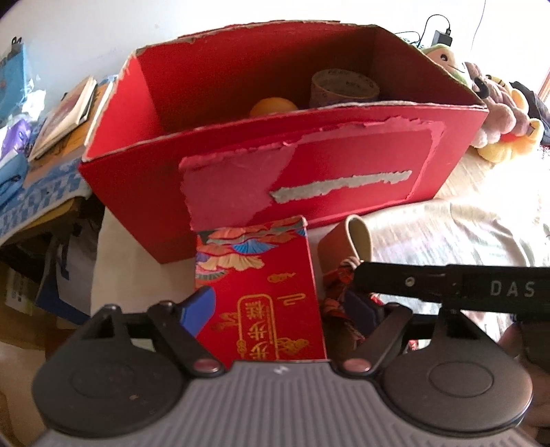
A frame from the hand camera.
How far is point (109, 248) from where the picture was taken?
230 mm
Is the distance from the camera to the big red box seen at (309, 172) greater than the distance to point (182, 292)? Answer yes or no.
no
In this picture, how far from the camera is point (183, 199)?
151 mm
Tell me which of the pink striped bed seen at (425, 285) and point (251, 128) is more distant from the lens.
not in view
